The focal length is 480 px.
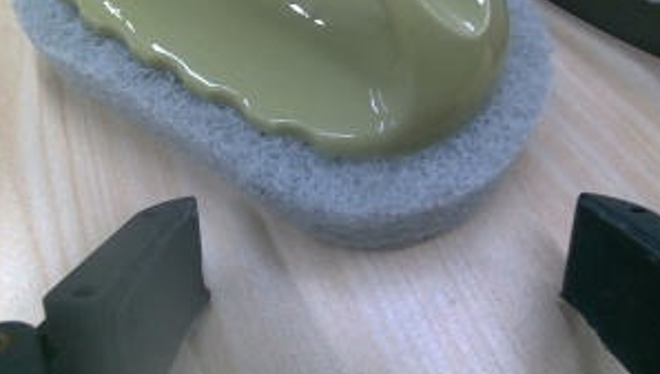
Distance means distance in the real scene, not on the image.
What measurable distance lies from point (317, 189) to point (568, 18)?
0.100 meters

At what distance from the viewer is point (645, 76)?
5.08 inches

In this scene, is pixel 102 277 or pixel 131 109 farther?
pixel 131 109

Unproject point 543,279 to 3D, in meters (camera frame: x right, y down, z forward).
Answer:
(0.046, 0.020, 0.102)

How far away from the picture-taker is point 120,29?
4.34 inches

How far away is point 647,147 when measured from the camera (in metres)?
0.118

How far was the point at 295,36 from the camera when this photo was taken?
0.098m

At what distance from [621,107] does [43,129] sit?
0.497ft

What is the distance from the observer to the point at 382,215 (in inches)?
3.65

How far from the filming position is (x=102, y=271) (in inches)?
2.53

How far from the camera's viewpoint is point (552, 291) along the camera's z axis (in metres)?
0.101

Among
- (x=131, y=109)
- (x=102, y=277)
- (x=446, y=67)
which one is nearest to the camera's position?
(x=102, y=277)

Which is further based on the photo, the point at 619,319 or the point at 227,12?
the point at 227,12

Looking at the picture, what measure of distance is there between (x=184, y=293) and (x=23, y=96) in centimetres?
9.1

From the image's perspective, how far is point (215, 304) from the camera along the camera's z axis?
0.338 ft

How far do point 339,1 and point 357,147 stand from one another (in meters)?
0.028

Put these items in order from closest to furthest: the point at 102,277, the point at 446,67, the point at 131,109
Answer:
the point at 102,277, the point at 446,67, the point at 131,109

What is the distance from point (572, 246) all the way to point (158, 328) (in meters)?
0.070

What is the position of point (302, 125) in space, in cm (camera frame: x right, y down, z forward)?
(-0.5, -1.2, 9.5)

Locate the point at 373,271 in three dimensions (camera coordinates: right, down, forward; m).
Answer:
(0.010, 0.018, 0.105)

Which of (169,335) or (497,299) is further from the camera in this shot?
(497,299)

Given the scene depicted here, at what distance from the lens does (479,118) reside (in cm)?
10.0

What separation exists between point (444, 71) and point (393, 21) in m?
0.013
